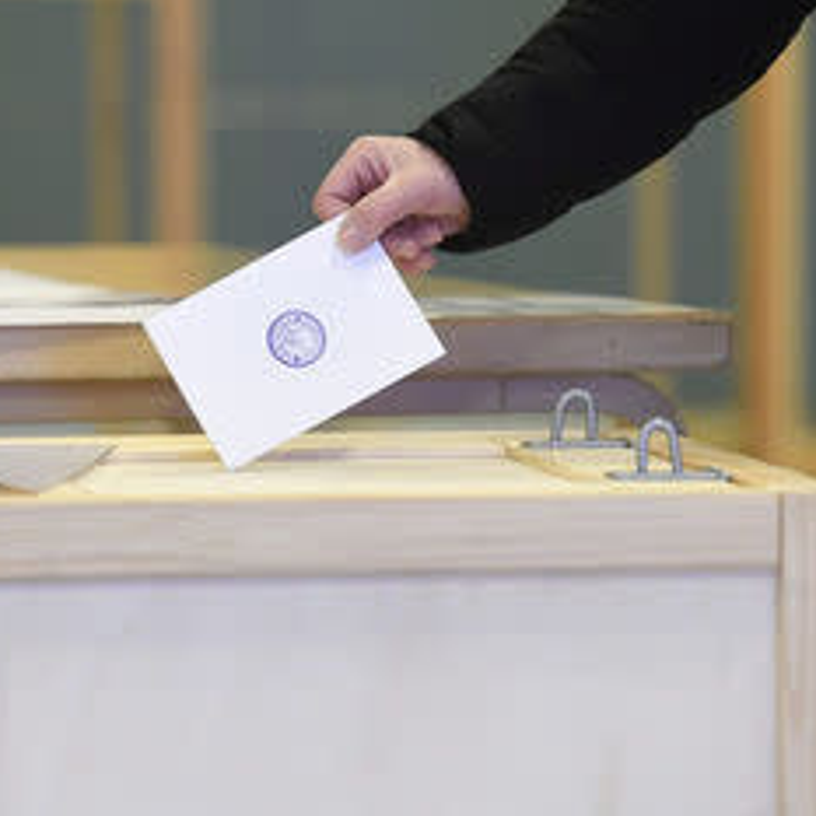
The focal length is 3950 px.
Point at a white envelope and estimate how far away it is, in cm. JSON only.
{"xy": [292, 341], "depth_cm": 244.4}
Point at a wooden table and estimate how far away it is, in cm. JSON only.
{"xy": [68, 372], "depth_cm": 278.1}
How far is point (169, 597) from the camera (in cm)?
223.6
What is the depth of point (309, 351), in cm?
244.2
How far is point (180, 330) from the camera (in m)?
2.46
